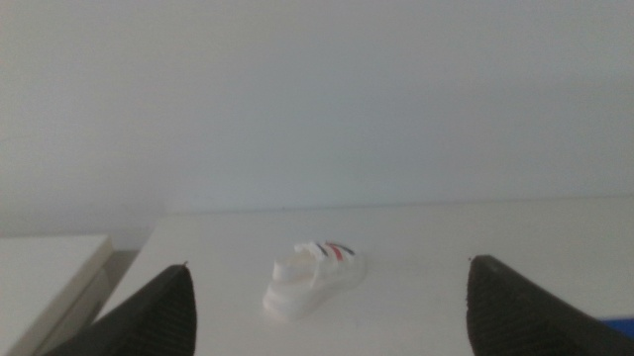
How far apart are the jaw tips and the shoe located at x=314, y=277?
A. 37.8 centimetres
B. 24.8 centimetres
A
